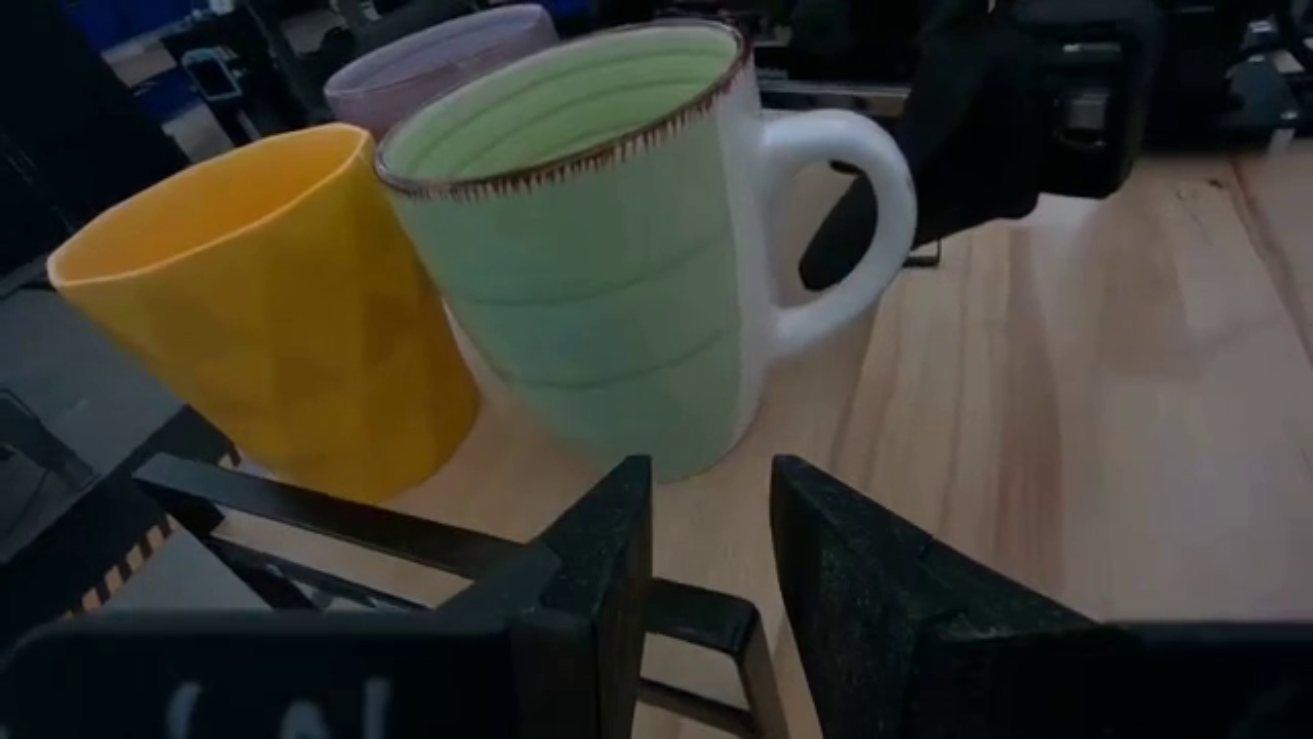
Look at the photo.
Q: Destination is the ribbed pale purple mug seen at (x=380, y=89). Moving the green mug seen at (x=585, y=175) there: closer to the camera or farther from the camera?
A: farther
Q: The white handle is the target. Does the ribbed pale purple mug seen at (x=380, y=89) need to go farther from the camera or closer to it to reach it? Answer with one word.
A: closer
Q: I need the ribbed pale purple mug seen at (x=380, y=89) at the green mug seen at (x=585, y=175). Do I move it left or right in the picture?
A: right
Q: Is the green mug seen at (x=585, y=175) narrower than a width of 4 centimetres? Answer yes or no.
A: No
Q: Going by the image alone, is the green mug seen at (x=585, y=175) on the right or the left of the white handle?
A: left
